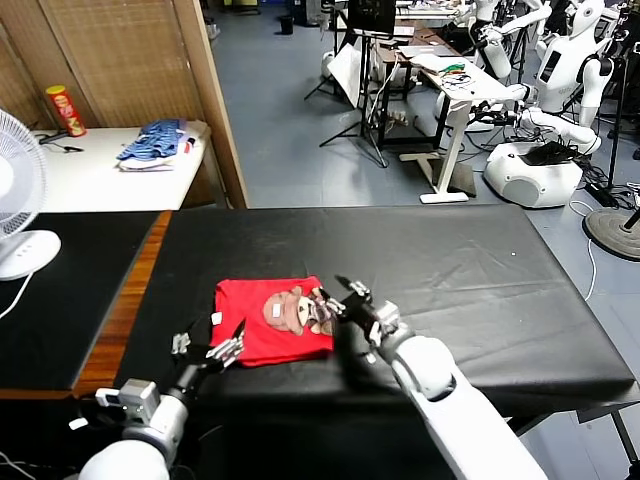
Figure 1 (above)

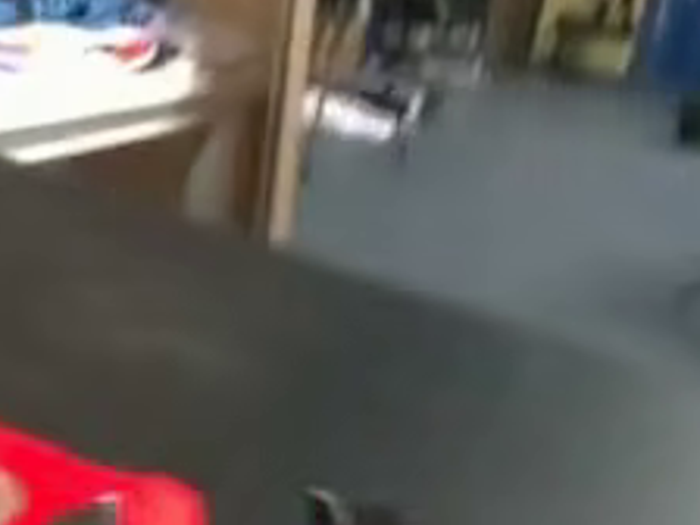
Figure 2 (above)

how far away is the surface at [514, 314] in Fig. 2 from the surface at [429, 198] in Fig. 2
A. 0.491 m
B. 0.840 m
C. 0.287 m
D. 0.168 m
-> B.
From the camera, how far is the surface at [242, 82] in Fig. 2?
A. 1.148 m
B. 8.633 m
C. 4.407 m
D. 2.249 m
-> A.
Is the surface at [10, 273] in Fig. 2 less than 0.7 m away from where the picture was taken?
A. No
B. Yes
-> B.
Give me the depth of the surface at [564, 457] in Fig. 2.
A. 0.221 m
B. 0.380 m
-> B.
